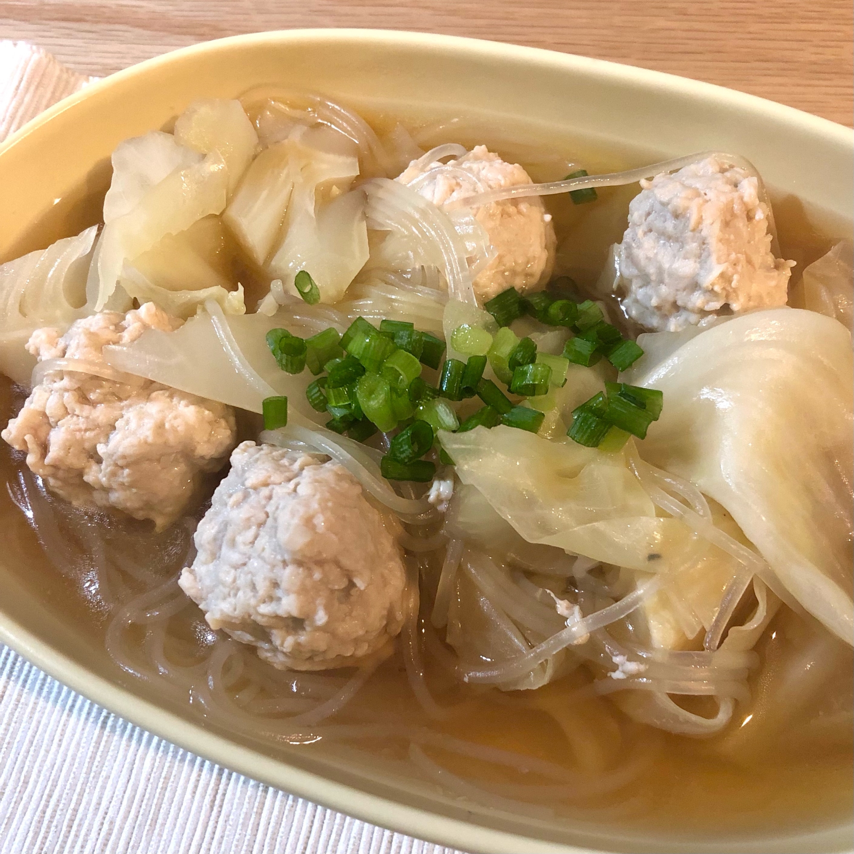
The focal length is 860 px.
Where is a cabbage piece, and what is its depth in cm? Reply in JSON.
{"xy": [567, 496], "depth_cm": 15.0}
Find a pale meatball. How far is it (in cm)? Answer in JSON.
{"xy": [296, 561], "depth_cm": 13.8}
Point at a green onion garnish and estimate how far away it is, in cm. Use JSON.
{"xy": [376, 400], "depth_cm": 15.0}
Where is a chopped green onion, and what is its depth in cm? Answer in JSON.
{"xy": [502, 352], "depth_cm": 15.5}
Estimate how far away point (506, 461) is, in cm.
14.8
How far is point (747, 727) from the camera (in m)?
0.160
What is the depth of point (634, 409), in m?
0.148
